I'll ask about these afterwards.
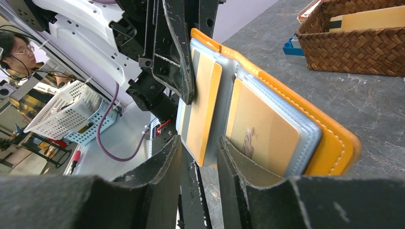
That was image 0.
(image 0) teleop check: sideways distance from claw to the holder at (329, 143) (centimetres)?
Right by 5.3 centimetres.

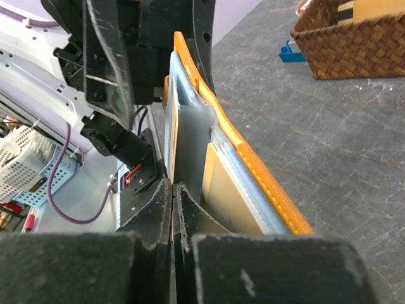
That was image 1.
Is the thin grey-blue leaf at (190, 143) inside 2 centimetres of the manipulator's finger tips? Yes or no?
No.

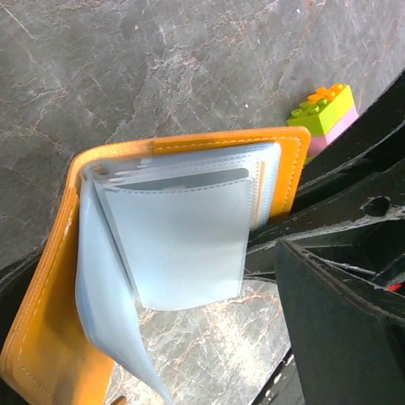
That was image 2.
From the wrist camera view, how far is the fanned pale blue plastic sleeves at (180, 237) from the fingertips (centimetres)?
0.8 centimetres.

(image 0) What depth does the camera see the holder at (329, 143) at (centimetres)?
8.2 centimetres.

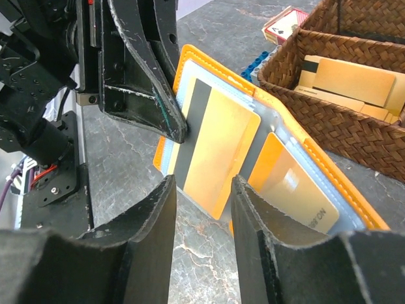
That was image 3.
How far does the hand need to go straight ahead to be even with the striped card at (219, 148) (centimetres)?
2.8 centimetres.

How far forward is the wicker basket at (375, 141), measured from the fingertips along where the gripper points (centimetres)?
8.5 centimetres.

